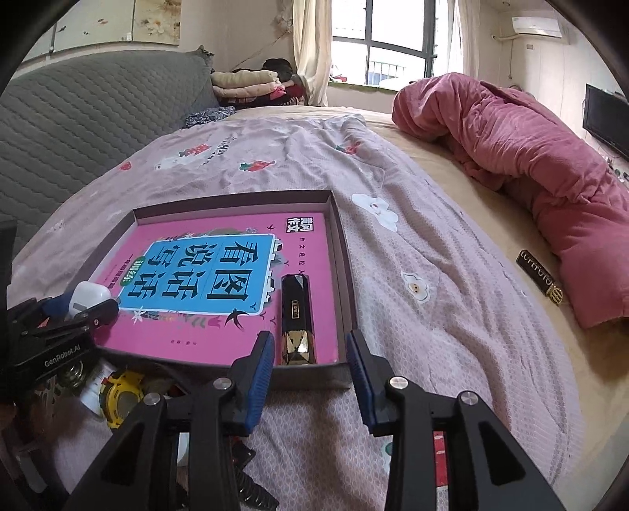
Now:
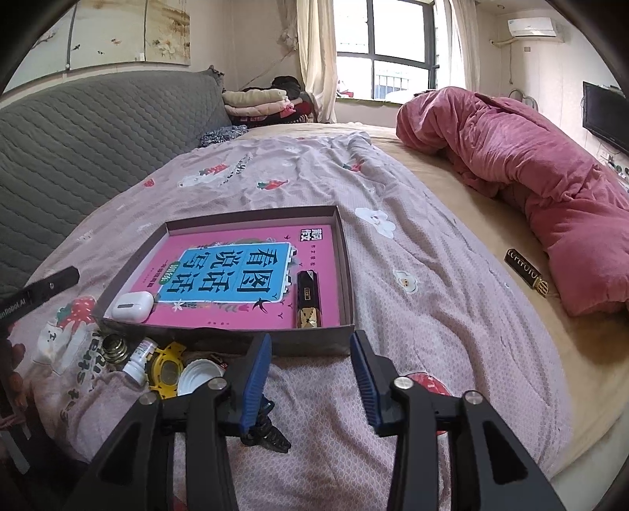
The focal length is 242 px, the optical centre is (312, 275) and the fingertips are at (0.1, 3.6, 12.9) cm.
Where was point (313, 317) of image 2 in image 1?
[303, 344]
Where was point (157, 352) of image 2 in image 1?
[110, 383]
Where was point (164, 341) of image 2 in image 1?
[120, 365]
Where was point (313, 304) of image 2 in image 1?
[303, 325]
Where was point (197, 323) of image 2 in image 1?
[158, 341]
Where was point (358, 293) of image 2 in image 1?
[361, 307]
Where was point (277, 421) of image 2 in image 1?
[260, 474]
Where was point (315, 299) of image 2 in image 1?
[305, 316]
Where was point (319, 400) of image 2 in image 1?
[313, 452]
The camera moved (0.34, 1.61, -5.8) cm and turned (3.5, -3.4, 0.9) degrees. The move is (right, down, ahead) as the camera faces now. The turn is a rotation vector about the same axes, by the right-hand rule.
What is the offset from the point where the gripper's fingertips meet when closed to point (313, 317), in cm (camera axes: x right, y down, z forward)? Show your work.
In image 1: (303, 344)
Lens distortion: small
Corrected for the turn = (303, 344) rotated by (-3.5, 3.4, -0.9) degrees = (319, 360)
Parallax in y = 360 - 317 = 43 px
Pixels from centre = 360 - 275 = 85 px
Depth = (focal length * move down - pixels from centre * move ahead) / parallax = (242 * 1.61 - 85 * (-5.8)) / 43 = (389.62 - (-493)) / 43 = 882.62 / 43 = 20.5 cm
Right of the camera = (x - centre x) * depth / focal length = (313 - 312) * 20.5 / 242 = 0.1 cm
Down from the camera = (y - centre y) * depth / focal length = (317 - 275) * 20.5 / 242 = 3.6 cm
From the fingertips = (right, down, depth) - fingertips = (0.1, 3.6, 20.5) - (0.1, 3.6, 12.9) = (0.0, 0.0, 7.6) cm
Between the fingers? no
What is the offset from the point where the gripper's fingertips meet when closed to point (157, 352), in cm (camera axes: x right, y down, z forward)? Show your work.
In image 1: (110, 383)
Lens distortion: too large to triangulate
Depth: about 17.4 cm
Right of the camera: about -13.8 cm
Down from the camera: about 6.9 cm
From the fingertips = (right, down, depth) - fingertips = (-13.8, 6.9, 17.4) - (0.1, 3.6, 12.9) = (-13.9, 3.3, 4.5) cm
Between the fingers? no
